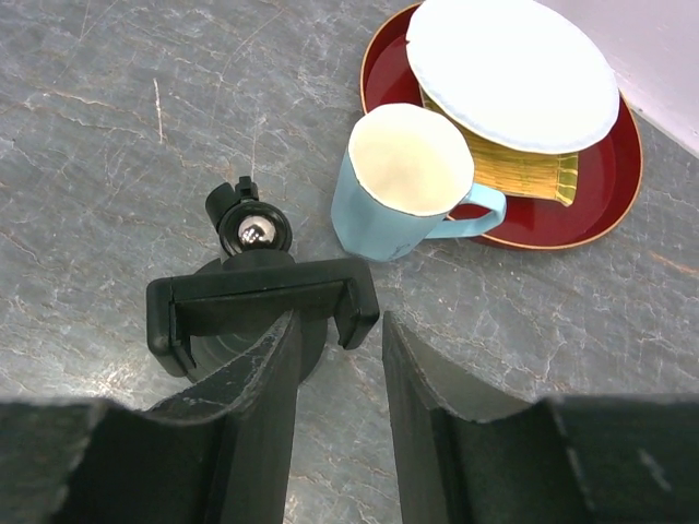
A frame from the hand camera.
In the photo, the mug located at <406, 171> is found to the right of the gripper.
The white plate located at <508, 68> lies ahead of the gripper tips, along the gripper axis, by 14 inches.
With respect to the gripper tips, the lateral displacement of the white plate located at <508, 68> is 7 inches to the right.
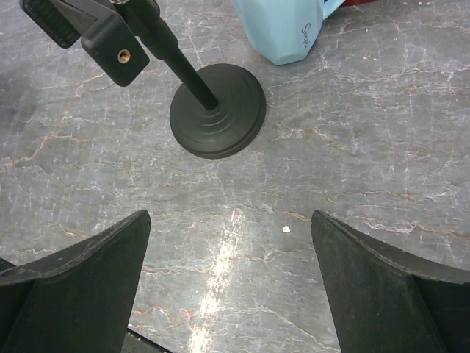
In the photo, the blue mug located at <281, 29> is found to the right of the gripper.
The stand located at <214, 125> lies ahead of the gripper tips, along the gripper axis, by 6 inches.
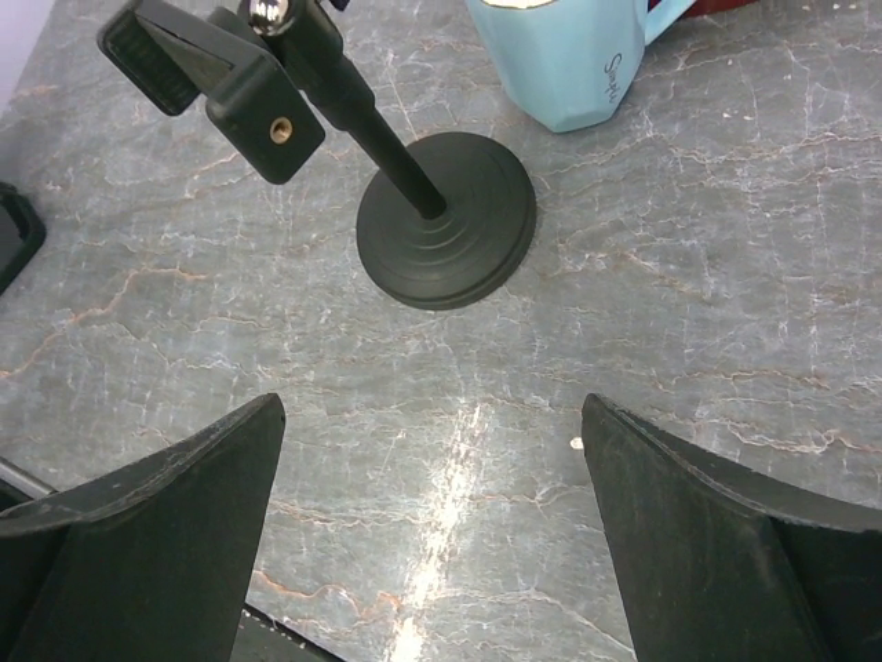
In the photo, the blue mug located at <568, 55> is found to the right of the gripper.
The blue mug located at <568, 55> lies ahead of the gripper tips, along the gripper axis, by 7 inches.
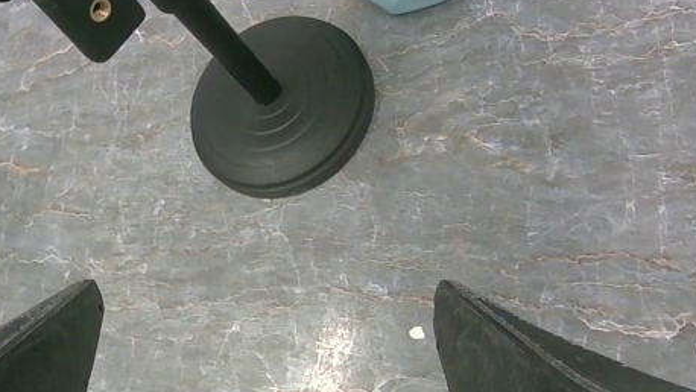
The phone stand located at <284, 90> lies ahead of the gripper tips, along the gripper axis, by 7 inches.
